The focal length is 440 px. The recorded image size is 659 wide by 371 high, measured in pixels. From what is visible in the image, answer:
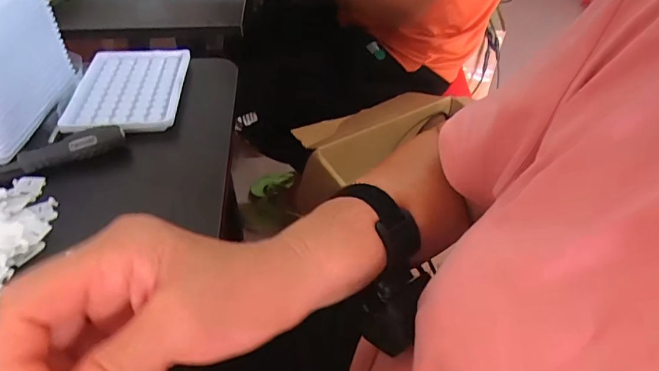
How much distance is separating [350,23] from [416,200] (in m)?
0.555

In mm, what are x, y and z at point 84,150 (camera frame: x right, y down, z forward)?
(-203, -29, 366)

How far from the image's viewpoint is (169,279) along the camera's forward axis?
7.03 inches

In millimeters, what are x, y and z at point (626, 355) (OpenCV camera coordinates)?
(106, 60, 158)

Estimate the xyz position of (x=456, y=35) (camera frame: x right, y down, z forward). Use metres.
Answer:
(0.240, -0.284, 0.816)

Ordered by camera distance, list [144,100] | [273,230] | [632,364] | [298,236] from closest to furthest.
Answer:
1. [632,364]
2. [298,236]
3. [144,100]
4. [273,230]

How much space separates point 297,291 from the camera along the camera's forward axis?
218mm

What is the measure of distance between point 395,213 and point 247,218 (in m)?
1.003

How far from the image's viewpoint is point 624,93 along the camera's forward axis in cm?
19.0

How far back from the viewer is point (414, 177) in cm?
32.4

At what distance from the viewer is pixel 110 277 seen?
17.7 cm

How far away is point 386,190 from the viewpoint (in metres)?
0.309

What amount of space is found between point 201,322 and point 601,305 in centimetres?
15.7

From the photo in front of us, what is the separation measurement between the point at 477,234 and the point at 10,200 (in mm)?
333

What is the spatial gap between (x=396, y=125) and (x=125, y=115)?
418 mm

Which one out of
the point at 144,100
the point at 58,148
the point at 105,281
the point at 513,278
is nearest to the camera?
the point at 105,281

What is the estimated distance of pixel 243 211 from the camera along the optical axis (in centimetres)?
128.8

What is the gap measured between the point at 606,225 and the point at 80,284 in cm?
21.0

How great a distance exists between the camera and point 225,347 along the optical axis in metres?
0.194

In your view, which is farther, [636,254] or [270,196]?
[270,196]

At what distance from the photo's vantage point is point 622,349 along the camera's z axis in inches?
6.26

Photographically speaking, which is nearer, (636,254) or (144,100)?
(636,254)

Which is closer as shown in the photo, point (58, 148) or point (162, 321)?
point (162, 321)
